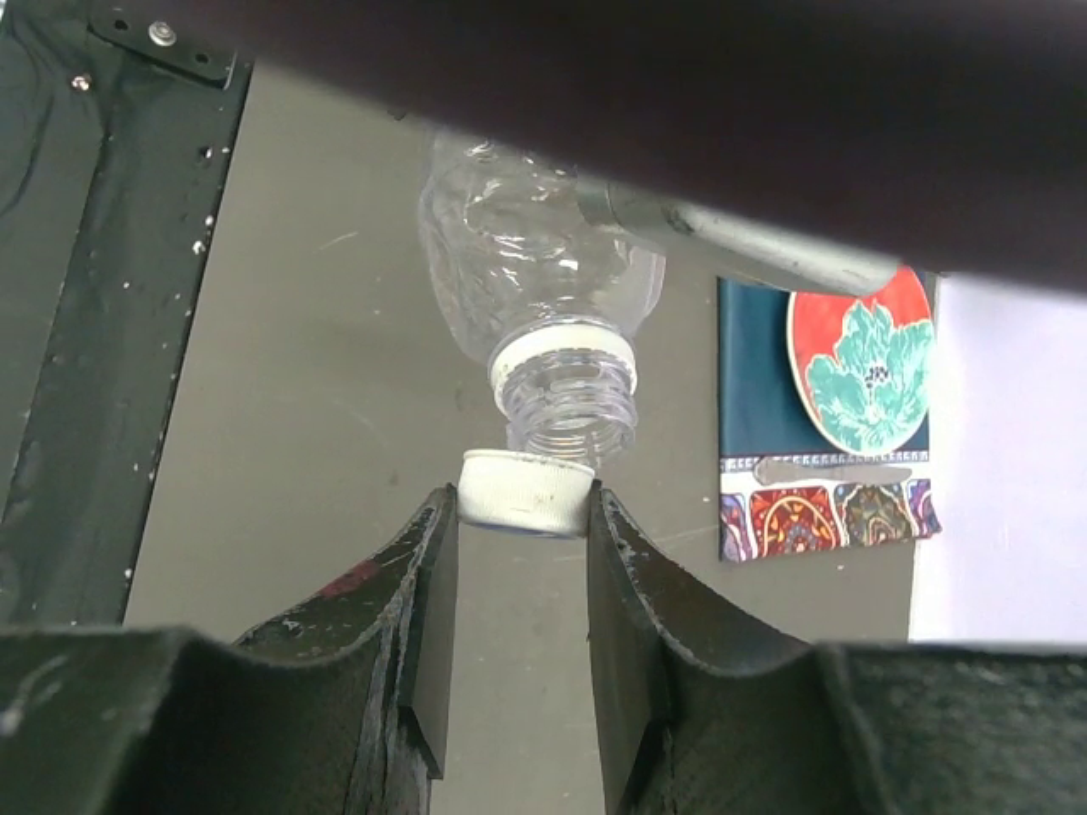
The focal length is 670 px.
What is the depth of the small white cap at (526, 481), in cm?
13.9
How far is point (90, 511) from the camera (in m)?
0.348
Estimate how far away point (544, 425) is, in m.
0.147
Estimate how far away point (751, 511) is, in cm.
57.6
